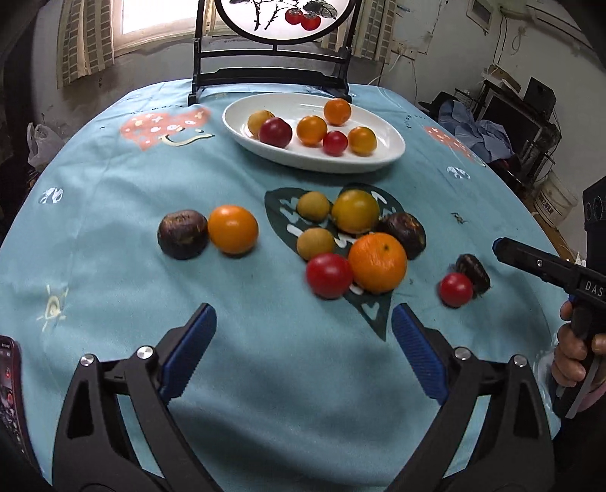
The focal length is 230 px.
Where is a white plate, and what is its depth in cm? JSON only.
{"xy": [291, 108], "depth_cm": 36.3}
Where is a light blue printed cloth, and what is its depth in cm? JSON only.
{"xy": [297, 398], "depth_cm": 11.0}
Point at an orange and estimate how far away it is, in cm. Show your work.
Position in the image: (377, 258)
Endpoints: (369, 234), (387, 291)
Span in pixels = √((387 - 369)² + (291 - 234)²) = 60 px
Actual span ≈ 4.3 cm
Distance from the camera = focal length × actual span / span in pixels = 230 × 4.3 / 60 = 16.5 cm
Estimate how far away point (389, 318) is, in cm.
15.2
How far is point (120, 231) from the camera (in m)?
0.160
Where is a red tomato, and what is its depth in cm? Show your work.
Position in the image: (329, 274)
Endpoints: (319, 255), (340, 296)
Span in pixels = √((340 - 319)² + (296 - 255)²) = 46 px
Actual span ≈ 3.1 cm
Distance from the camera = focal length × actual span / span in pixels = 230 × 3.1 / 46 = 15.5 cm
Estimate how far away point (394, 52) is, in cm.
89.2
